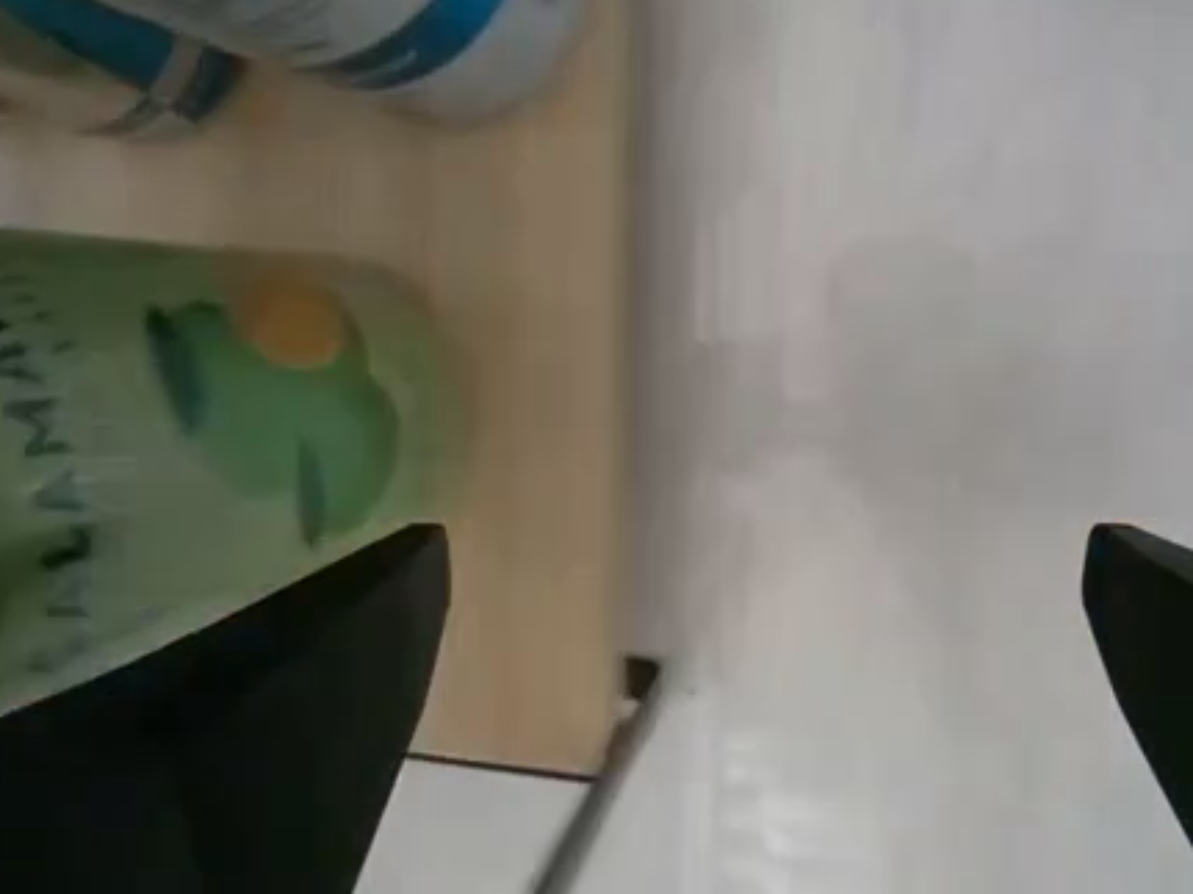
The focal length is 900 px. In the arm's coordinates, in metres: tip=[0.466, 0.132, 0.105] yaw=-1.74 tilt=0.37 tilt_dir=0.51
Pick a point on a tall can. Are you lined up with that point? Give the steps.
Tall can: pixel (109, 427)
Spot straight below the gripper: (824, 458)
Gap right in the image ~ -0.063 m
Gap up in the image ~ 0.018 m
Image right, in the arm's axes = (cos(yaw), sin(yaw)) = (cos(-1.74), sin(-1.74)) = (-0.168, -0.986)
Image up, in the arm's axes = (-sin(yaw), cos(yaw)) = (0.986, -0.168)
Move = gap right * image right + gap up * image up = -0.063 * (-0.168, -0.986) + 0.018 * (0.986, -0.168) = (0.028, 0.059) m
Goal = tip + move = (0.466, 0.132) + (0.028, 0.059) = (0.494, 0.191) m
Distance to move = sqrt(0.028**2 + 0.059**2) = 0.065 m
Lined up (within 0.02 m)? 0.065 >= 0.02, so no
